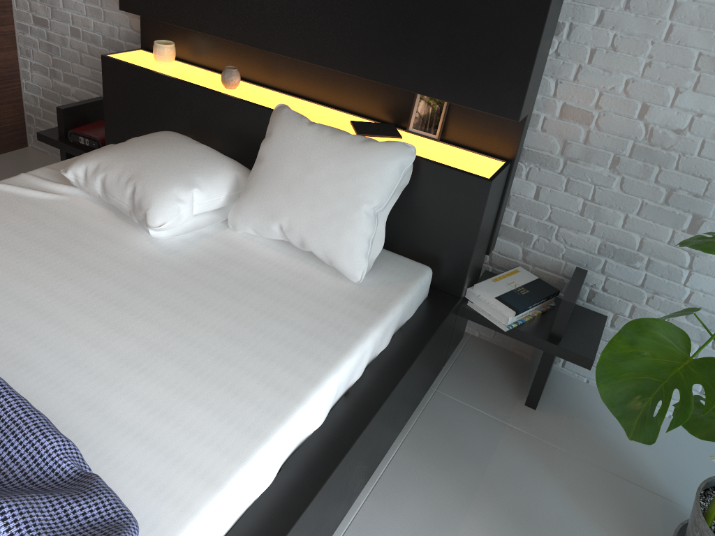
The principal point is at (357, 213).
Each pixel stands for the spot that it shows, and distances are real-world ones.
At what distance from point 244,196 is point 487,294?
2.83ft

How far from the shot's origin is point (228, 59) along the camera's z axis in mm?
2465

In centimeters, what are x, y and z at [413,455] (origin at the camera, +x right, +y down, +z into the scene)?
(17, 74, 188)

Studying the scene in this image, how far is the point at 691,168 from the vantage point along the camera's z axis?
187 centimetres

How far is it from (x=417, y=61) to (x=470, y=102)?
22cm

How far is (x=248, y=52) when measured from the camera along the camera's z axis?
7.90ft

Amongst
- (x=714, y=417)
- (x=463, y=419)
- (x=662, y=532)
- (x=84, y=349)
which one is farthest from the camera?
(x=463, y=419)

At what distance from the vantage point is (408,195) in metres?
2.03

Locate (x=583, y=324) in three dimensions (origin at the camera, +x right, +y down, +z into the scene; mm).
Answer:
(764, 376, 2085)

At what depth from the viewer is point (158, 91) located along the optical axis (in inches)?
94.5

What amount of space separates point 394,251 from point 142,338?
0.91m

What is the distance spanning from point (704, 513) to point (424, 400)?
2.80ft

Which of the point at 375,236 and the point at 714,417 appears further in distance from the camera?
the point at 375,236

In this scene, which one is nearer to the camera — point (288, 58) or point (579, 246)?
point (579, 246)

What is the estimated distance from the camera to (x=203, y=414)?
1.34m

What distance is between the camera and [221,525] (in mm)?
1180

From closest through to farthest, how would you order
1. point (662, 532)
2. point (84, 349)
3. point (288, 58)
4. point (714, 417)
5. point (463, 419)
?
point (84, 349) → point (714, 417) → point (662, 532) → point (463, 419) → point (288, 58)

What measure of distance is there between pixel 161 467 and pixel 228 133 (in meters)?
1.36

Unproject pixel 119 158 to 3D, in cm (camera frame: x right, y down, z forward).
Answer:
(-79, -18, 204)

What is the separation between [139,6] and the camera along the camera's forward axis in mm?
2443

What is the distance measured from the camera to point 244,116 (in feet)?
7.36

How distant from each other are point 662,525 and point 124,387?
5.06 feet

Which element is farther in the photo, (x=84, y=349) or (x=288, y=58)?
(x=288, y=58)
